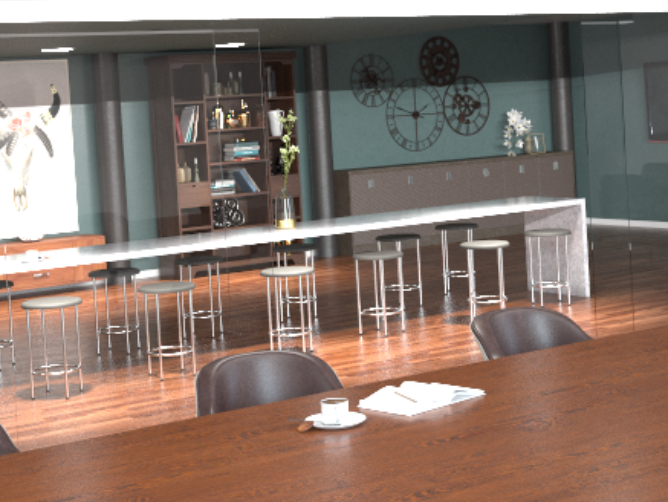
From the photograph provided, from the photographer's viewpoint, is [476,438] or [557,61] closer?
[476,438]

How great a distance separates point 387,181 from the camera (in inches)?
524

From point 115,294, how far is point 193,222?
1.57ft

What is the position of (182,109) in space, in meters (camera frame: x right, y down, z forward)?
(-0.67, -0.62, 5.94)

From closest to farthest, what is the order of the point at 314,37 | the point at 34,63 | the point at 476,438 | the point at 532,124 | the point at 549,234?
the point at 476,438 → the point at 34,63 → the point at 549,234 → the point at 314,37 → the point at 532,124

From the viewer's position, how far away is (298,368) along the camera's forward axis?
155 inches

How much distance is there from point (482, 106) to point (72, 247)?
9.29m

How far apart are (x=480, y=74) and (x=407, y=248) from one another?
224cm

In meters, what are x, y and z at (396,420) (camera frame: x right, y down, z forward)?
(0.15, 0.40, 3.27)

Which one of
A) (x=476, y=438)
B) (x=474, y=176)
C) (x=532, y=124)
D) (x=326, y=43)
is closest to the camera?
(x=476, y=438)

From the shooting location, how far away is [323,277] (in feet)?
38.1

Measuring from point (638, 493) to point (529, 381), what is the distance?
40.9 inches

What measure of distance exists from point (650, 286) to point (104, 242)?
3.32m

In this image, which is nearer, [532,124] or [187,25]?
[187,25]

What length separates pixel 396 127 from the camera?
45.3ft

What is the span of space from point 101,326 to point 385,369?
2164mm

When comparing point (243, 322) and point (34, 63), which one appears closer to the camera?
point (34, 63)

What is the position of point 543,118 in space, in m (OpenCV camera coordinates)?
(2.31, -1.46, 14.95)

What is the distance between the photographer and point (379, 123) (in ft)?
45.0

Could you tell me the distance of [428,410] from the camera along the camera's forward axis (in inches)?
132

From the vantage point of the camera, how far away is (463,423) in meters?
3.20

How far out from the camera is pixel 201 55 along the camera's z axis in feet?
19.6

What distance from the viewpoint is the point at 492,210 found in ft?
30.1
